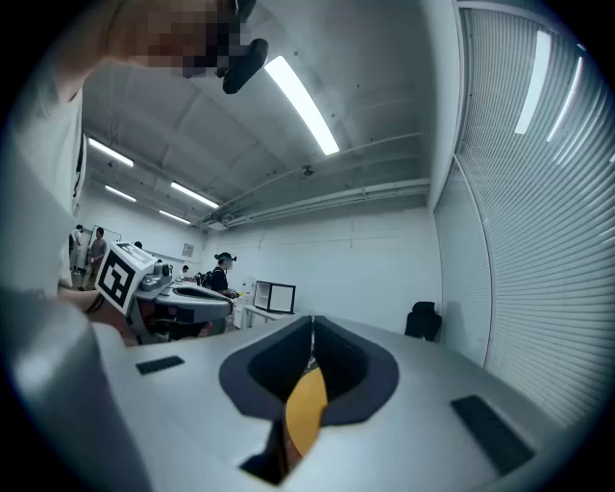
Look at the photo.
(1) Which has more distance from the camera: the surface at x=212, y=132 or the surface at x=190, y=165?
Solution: The surface at x=190, y=165
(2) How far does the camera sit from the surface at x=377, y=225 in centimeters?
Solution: 245 cm
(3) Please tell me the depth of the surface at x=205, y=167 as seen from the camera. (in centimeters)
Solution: 309 cm
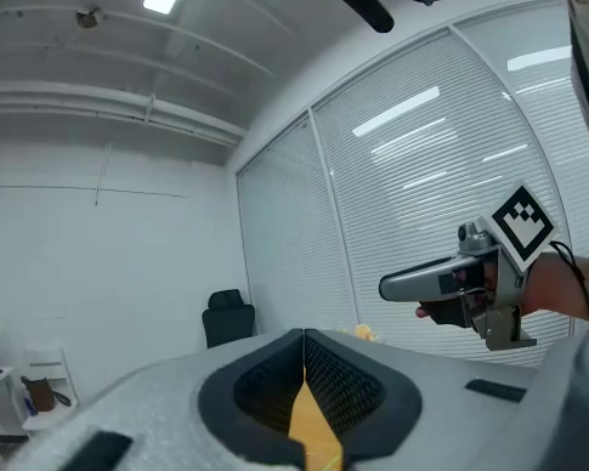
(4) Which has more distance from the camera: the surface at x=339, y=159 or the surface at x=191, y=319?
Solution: The surface at x=191, y=319
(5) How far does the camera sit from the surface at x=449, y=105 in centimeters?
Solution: 64 cm
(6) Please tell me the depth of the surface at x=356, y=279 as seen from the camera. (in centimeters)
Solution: 101 cm
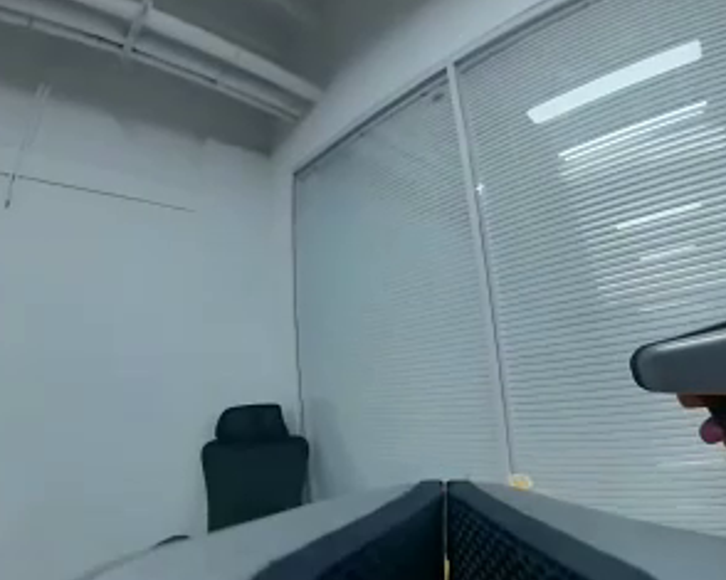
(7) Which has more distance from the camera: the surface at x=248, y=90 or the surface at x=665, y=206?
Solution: The surface at x=248, y=90
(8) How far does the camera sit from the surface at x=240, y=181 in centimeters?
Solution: 223 cm
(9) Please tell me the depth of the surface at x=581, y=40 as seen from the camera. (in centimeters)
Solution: 97 cm
